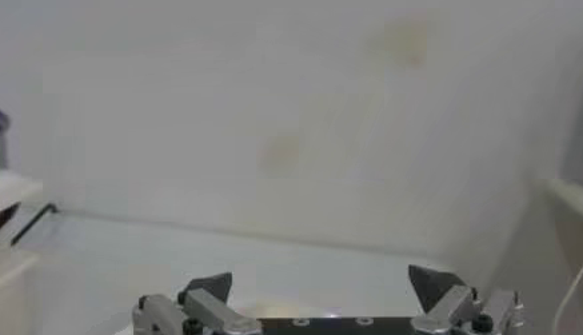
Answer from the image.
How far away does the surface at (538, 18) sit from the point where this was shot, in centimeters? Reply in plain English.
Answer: From where the picture was taken, the surface at (538, 18) is about 57.0 cm away.
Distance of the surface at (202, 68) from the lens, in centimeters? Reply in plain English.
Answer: The estimated depth of the surface at (202, 68) from the camera is 61.1 cm.
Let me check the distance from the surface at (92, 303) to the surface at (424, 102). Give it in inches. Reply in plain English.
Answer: The estimated distance from the surface at (424, 102) to the surface at (92, 303) is 19.8 in.
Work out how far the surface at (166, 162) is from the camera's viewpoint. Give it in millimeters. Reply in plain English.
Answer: Along the camera's viewing axis, the surface at (166, 162) is 650 mm out.
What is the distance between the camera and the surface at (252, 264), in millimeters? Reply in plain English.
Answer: From the lens, the surface at (252, 264) is about 676 mm away.
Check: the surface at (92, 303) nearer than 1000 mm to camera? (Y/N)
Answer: Y
